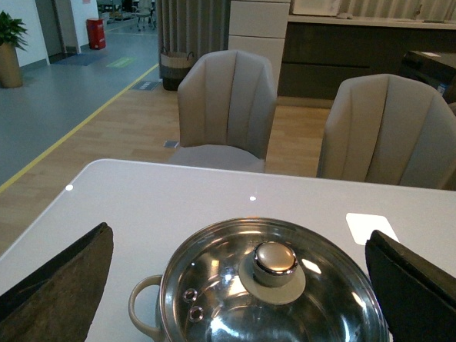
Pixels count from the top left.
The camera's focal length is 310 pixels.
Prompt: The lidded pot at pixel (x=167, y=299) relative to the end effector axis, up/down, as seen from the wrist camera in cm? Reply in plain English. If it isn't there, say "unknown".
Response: In the end effector's frame, the lidded pot at pixel (x=167, y=299)'s up/down displacement from the approach line is 21.9 cm down.

